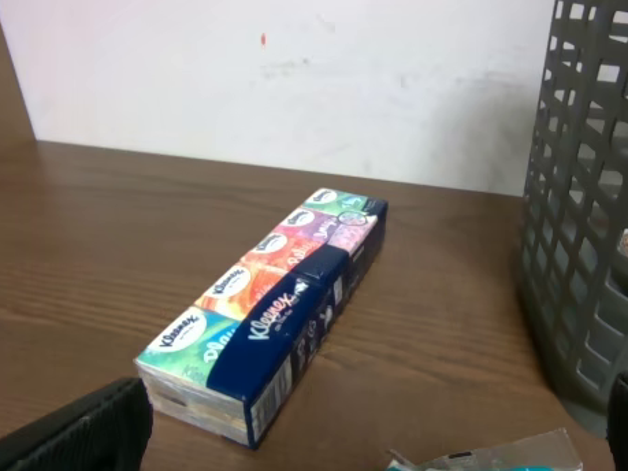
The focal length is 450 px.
Is the strip of image to the left of the pale green packet at (528, 466) wider than the strip to its right?
A: yes
B: no

A: yes

From the camera's point of view, which way should the gripper move to get away from the pale green packet at (528, 466), left or right?
A: right
B: left

B: left

